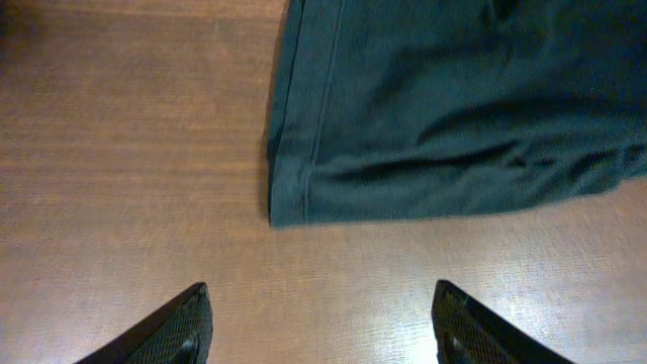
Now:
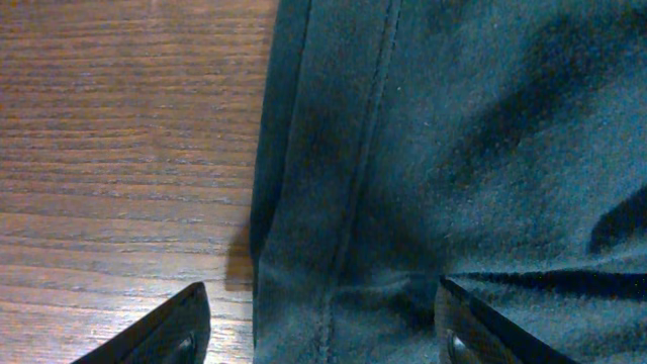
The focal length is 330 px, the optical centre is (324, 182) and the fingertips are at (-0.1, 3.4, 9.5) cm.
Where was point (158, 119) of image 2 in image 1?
[216, 89]
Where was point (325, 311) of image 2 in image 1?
[307, 179]
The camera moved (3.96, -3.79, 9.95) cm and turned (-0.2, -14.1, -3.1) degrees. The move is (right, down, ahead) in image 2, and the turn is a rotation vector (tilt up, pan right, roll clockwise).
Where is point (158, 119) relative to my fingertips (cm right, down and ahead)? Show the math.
Match in image 1: (216, 89)
Lens distortion: small
Without the rotation = (216, 89) rotated by (0.2, 14.1, 3.1) degrees = (306, 89)
Shift in x = 306 - 158 = 148 px
Pixels from centre = 306 - 324 = -18 px
Depth = (focal length · move right - pixels from centre · move ahead) / shift = (330 · 3.96 - (-18) · 9.95) / 148 = (1306.8 - (-179.1)) / 148 = 1485.9 / 148 = 10.0 cm
Right of the camera = (x - centre x) · depth / focal length = (158 - 324) · 10.0 / 330 = -5.0 cm
Down from the camera = (y - centre y) · depth / focal length = (119 - 182) · 10.0 / 330 = -1.9 cm
From the fingertips = (right, down, depth) - fingertips = (-5.0, -1.9, 10.0) - (-0.1, 3.4, 9.5) = (-4.9, -5.3, 0.5) cm
If I closed now, would that point be between the fingertips? no
